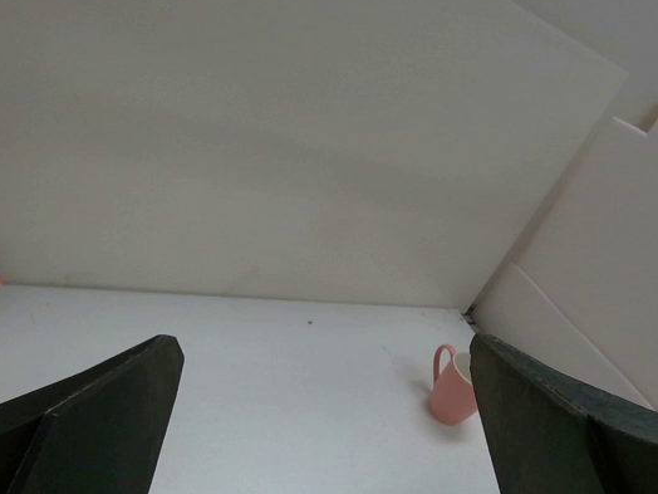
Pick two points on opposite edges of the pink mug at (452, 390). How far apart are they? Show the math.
Physical size ≈ 12.2 cm
Edge pixels: (452, 346), (452, 424)
Apparent size = 424 - 346 = 78 px
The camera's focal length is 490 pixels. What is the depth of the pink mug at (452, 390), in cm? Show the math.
Distance from the camera = focal length * physical size / apparent size = 490 * 12.2 / 78 = 76.6 cm
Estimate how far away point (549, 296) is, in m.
0.96
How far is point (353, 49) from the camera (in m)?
0.61
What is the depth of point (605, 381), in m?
0.86
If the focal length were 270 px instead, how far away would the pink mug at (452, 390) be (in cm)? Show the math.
Distance from the camera = focal length * physical size / apparent size = 270 * 12.2 / 78 = 42.2 cm
